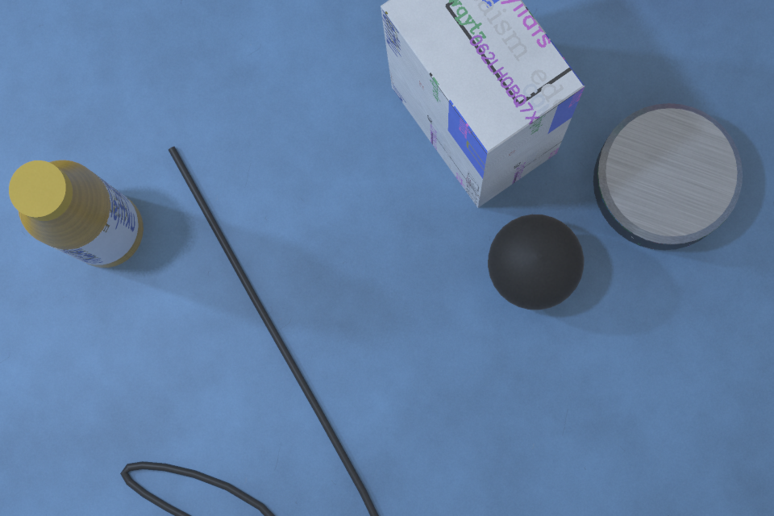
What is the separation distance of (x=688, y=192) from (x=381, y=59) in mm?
208

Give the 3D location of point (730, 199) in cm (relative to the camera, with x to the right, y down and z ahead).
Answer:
(20.2, -3.4, 78.4)

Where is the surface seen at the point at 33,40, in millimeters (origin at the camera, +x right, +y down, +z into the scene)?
(-225, -138, 850)

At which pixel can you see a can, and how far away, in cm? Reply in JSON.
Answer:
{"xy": [667, 176], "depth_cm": 78.8}

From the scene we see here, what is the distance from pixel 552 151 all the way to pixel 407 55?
5.81 inches

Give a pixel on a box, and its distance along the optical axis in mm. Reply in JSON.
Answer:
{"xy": [480, 86], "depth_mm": 667}

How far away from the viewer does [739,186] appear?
788 mm

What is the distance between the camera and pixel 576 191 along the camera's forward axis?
0.824 meters

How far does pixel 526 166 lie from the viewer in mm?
795

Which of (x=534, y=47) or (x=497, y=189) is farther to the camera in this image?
(x=497, y=189)

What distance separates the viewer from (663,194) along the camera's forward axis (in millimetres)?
786

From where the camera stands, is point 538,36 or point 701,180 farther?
point 701,180

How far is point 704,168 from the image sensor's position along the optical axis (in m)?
0.787

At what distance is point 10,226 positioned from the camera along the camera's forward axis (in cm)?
83.5

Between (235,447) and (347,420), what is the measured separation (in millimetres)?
70

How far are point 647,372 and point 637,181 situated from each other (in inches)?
4.60

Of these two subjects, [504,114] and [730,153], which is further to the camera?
[730,153]

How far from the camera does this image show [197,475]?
2.644 ft

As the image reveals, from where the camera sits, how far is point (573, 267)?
77.1 cm
